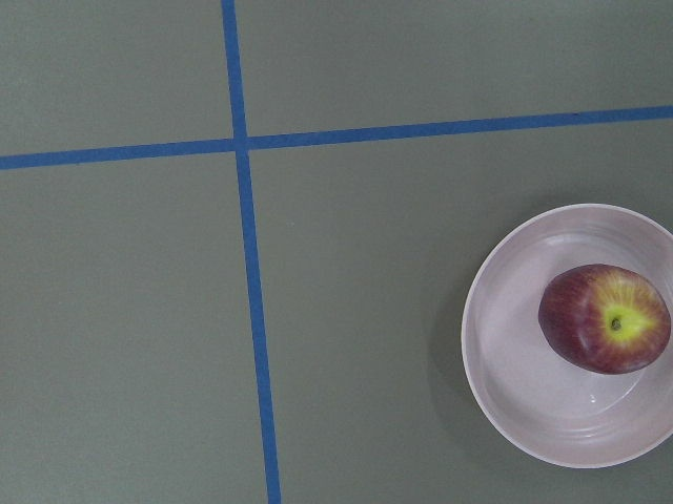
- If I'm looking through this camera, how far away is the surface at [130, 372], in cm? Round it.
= 38
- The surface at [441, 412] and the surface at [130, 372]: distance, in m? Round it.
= 0.24
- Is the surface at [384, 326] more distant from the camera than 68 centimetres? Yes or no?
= No.
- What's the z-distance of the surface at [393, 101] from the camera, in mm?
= 384
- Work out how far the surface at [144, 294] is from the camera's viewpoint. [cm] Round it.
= 38
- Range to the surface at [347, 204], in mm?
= 383
